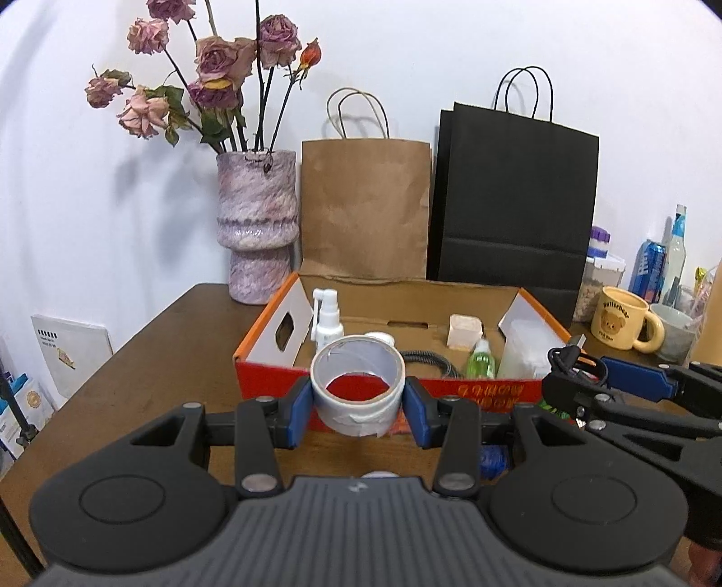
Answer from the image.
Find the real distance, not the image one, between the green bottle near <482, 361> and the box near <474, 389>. approximately 4.0 in
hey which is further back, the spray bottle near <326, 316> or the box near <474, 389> the spray bottle
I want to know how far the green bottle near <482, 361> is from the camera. approximately 13.7 in
